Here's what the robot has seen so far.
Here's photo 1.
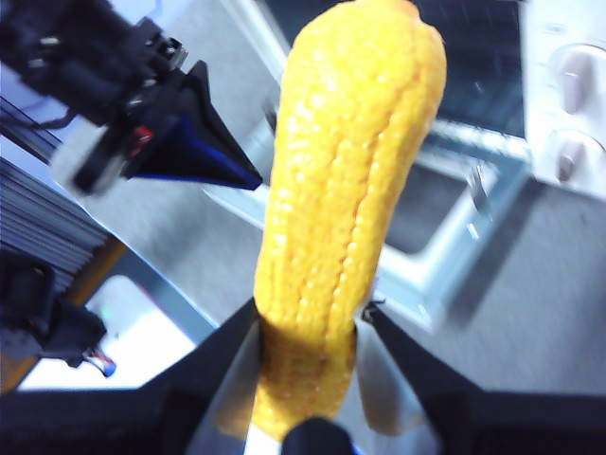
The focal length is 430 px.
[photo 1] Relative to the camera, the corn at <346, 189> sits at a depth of 9.7 centimeters.
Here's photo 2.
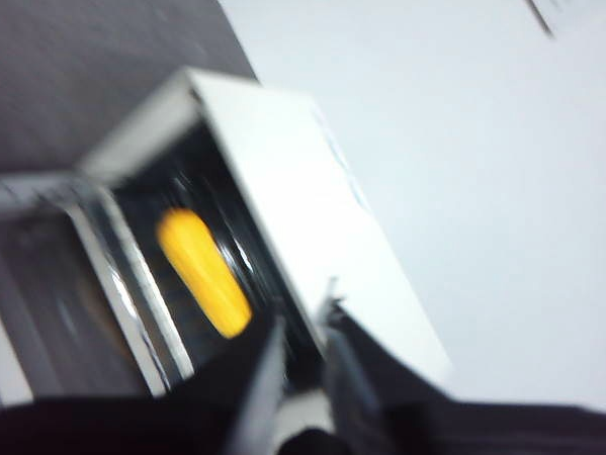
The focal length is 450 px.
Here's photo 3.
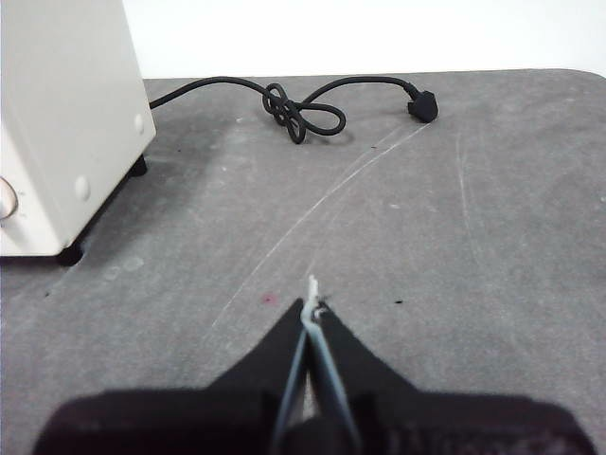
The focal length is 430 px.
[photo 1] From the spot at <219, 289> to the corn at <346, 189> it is 40.7 centimeters.
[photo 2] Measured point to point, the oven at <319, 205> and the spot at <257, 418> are 34.4 centimeters apart.
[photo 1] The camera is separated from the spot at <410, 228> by 42.6 centimeters.
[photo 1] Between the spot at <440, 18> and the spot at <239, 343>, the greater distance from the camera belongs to the spot at <440, 18>.
